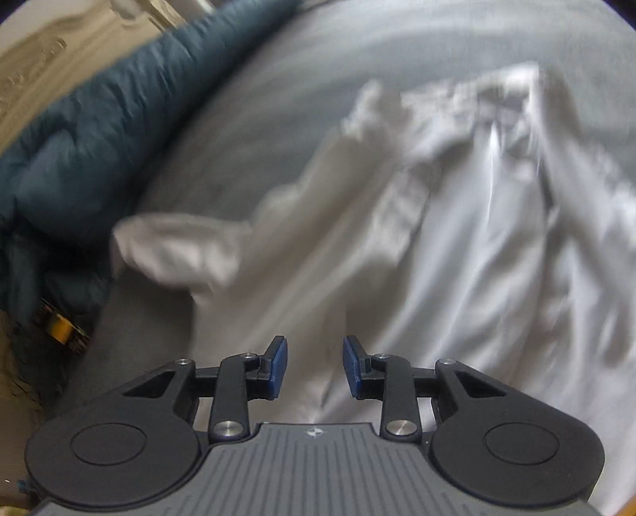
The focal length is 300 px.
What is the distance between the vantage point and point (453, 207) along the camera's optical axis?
225mm

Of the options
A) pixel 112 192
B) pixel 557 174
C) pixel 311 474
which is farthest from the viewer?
pixel 112 192

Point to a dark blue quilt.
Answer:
(80, 131)

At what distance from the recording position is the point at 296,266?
0.911 ft

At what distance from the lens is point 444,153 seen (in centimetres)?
24.8

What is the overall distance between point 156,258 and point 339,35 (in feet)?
1.860

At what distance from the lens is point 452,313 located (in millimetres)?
195

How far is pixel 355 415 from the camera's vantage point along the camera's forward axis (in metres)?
0.197

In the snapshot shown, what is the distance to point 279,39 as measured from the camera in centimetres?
63.2

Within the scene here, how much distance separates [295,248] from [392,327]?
0.413 ft

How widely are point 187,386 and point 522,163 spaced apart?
0.286m

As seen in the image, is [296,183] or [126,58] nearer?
[296,183]

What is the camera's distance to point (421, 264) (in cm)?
22.1

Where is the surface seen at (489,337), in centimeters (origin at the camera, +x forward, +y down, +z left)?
(17.5, 4.4, -11.5)

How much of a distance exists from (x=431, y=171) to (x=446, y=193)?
0.099 ft

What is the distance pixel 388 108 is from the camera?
0.308 meters

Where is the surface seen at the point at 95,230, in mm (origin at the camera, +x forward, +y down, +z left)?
(495, -90, 481)

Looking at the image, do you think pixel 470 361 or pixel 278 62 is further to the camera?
pixel 278 62
